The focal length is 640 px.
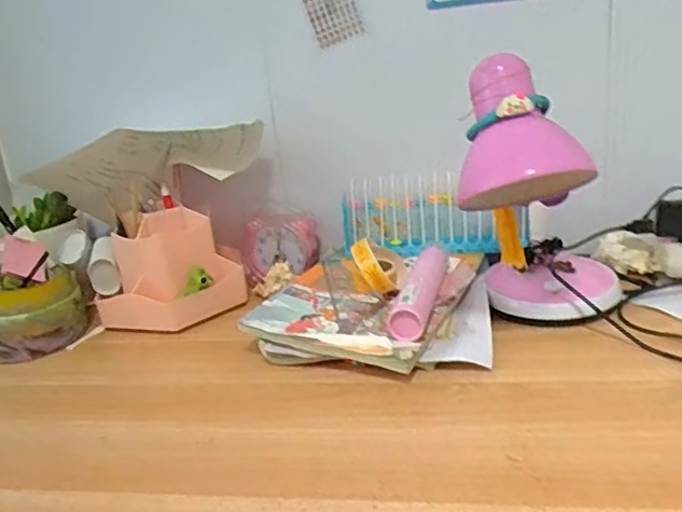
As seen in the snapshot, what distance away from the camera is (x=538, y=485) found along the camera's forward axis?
17.47 inches

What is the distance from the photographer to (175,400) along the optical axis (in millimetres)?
598

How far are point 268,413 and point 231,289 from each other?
242mm

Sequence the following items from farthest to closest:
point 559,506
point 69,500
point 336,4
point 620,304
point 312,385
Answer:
point 336,4, point 620,304, point 312,385, point 69,500, point 559,506

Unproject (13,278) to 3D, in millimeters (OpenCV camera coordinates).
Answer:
(-369, 26, 711)

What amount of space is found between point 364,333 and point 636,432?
245 mm

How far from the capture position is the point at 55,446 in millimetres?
556

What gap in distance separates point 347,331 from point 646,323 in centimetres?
29.5

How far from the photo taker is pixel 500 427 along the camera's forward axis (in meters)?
0.51

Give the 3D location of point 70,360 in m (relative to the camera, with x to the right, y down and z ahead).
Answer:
(-0.302, 0.117, 0.708)

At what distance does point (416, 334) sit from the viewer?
1.960ft

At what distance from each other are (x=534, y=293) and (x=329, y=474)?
327 millimetres

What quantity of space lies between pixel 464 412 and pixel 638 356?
17.8 cm

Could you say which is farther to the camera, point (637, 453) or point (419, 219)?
point (419, 219)

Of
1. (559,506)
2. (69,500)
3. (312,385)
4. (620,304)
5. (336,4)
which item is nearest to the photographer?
(559,506)

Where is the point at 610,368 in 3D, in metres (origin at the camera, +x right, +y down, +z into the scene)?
(0.239, 0.099, 0.574)

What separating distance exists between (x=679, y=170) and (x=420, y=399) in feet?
1.49

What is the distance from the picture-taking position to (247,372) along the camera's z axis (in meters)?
0.65

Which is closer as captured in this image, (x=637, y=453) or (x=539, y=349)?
(x=637, y=453)

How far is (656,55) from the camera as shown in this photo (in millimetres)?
729

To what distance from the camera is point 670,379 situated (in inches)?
21.40

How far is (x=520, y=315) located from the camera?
2.202 feet

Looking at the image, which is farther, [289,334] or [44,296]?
[44,296]
